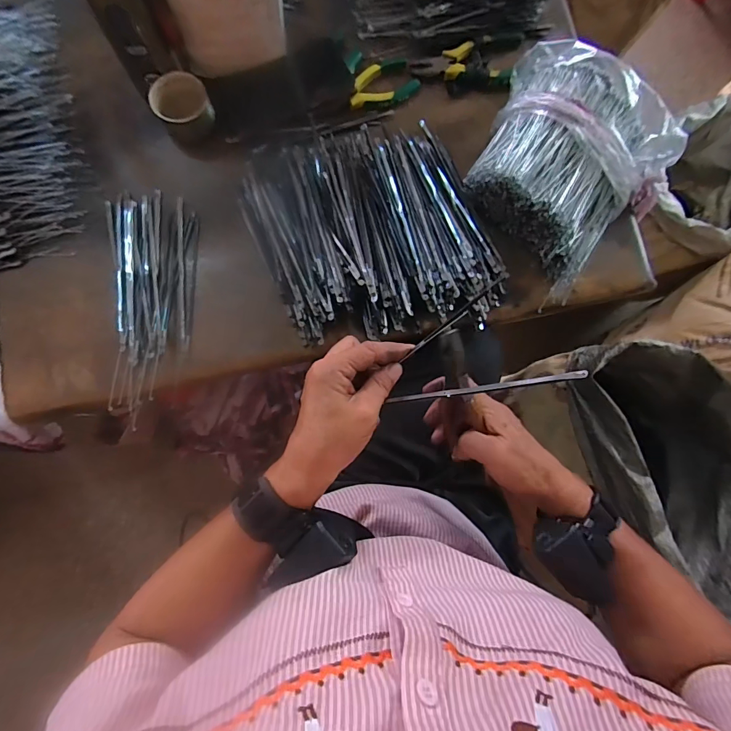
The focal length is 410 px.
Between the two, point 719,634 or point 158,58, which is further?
point 158,58

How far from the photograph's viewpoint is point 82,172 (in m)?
0.477

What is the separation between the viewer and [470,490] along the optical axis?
50.8cm

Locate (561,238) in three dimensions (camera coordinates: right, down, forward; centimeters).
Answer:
(21.9, -14.2, 45.4)

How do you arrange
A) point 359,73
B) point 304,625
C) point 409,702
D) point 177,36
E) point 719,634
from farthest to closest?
point 359,73, point 177,36, point 719,634, point 304,625, point 409,702

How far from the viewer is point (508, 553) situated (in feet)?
1.510

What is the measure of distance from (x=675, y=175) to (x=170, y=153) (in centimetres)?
111.3

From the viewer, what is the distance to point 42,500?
1.043 metres

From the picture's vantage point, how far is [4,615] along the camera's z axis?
994mm

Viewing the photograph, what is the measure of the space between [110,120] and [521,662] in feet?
2.198

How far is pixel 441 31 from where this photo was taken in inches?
20.35

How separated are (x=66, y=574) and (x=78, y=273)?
0.941 meters

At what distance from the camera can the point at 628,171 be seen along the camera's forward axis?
1.492 feet

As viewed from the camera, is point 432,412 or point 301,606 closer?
point 301,606

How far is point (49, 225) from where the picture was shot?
46.5 centimetres

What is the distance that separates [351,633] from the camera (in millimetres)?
229

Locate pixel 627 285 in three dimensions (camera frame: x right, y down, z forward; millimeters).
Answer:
(336, -102, 522)

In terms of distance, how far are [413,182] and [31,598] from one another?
1301mm

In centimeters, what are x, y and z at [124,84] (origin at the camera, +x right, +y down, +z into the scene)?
(-30.3, -35.4, 51.3)

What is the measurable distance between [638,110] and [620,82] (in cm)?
3.9

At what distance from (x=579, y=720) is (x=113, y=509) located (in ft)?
3.833

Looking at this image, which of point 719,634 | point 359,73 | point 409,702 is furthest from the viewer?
point 359,73

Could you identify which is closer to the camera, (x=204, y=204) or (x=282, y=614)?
(x=282, y=614)
